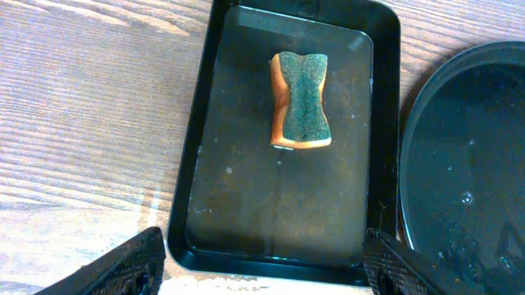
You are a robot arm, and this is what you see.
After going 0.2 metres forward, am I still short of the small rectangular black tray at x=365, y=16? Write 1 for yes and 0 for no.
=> 1
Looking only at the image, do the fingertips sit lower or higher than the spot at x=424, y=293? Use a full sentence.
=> In the image, the fingertips appear higher than the spot at x=424, y=293.
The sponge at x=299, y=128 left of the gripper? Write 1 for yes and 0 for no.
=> 0
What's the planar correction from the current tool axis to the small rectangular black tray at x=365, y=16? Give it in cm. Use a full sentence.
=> Aligning the claw with the small rectangular black tray at x=365, y=16 in the gripper's own frame takes 10.8 centimetres right and 7.4 centimetres up.
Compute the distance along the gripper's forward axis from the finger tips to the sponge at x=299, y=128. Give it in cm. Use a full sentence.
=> Only counting the approach direction, the sponge at x=299, y=128 is forward of the fingertip plane by 15.5 centimetres.
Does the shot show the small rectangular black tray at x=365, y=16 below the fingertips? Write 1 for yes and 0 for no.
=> 0.
